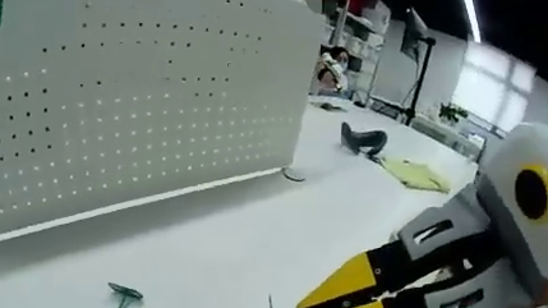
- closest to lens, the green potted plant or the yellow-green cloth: yellow-green cloth
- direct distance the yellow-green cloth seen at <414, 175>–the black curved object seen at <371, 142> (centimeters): 20
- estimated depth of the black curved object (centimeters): 91
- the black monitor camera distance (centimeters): 155
